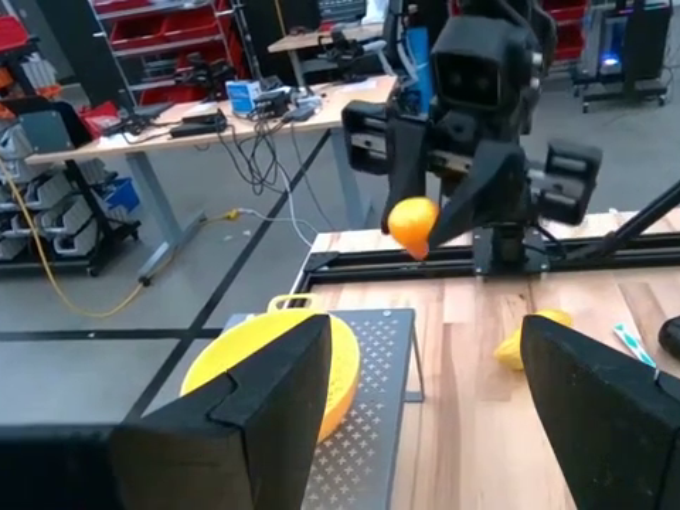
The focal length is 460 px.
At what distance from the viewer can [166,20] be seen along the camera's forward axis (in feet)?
14.94

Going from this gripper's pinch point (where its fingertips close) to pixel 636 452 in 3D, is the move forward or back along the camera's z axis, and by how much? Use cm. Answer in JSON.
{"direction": "back", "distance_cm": 4.7}

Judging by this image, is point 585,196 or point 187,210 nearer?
point 585,196

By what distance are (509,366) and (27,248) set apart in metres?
3.21

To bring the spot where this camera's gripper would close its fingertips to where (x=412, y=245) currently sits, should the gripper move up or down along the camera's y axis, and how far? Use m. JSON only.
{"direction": "up", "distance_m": 0.026}

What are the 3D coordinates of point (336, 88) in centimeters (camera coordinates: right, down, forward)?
(-1.2, -87.1, 242.2)

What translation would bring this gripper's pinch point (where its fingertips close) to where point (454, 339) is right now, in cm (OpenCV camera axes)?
(14.9, 10.6, 56.2)

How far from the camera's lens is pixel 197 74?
282.9 centimetres

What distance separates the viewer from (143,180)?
280.1 centimetres

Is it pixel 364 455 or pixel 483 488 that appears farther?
pixel 483 488

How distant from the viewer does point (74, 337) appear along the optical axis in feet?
7.93

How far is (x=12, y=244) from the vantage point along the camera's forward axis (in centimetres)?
296.4

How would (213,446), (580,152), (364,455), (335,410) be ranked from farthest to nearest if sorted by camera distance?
(364,455) → (335,410) → (580,152) → (213,446)

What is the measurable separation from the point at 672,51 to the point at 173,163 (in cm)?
468.5

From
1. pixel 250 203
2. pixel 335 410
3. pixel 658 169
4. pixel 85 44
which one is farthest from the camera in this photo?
pixel 85 44

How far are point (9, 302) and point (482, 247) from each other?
3011mm

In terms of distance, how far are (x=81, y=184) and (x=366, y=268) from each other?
2578 mm

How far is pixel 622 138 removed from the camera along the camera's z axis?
118.99 inches

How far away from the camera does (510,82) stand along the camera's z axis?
281 millimetres

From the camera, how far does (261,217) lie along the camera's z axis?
3.13m

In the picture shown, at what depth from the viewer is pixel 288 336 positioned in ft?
0.31

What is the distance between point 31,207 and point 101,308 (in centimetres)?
68.2

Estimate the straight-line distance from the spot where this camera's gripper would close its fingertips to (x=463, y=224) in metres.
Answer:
0.18

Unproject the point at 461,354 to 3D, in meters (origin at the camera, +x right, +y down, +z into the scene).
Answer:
(0.174, 0.143, 0.640)

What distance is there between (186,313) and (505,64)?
2.32 meters

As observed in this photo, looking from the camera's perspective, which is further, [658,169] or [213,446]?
[658,169]

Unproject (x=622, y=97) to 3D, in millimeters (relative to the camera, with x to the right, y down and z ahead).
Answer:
(2336, -1310, 3558)
